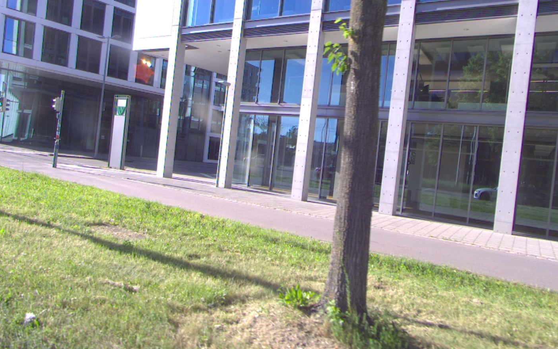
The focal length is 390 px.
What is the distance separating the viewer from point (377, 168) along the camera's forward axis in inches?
120

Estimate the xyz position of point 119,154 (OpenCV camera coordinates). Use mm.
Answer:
(-9082, -1103, 22734)

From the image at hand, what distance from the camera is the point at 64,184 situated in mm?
13274

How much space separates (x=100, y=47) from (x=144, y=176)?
2253 centimetres

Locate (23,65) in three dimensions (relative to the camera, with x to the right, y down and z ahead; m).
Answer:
(-20.89, -8.65, 32.90)

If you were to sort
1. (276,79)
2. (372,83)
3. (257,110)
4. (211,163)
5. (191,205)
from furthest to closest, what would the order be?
(211,163) → (276,79) → (257,110) → (191,205) → (372,83)

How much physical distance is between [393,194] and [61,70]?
106ft

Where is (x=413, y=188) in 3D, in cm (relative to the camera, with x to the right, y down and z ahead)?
(590, 58, 1680)

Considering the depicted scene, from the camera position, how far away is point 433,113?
14.7 m

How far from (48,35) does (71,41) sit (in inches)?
68.5

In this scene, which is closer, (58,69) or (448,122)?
(448,122)

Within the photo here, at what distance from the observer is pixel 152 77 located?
4040 centimetres

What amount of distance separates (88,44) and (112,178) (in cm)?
2462

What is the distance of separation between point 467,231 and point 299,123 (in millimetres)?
7452

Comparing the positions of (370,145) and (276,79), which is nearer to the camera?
(370,145)

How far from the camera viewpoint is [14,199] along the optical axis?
7542mm

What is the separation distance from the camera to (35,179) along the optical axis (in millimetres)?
13629

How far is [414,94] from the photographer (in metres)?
15.4

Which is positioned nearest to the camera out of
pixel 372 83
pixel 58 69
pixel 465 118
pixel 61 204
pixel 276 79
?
pixel 372 83

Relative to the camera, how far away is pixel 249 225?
9089 mm

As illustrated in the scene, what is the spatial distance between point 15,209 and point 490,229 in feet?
45.7

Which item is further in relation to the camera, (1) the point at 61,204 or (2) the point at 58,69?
(2) the point at 58,69

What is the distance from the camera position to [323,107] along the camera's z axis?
17521mm
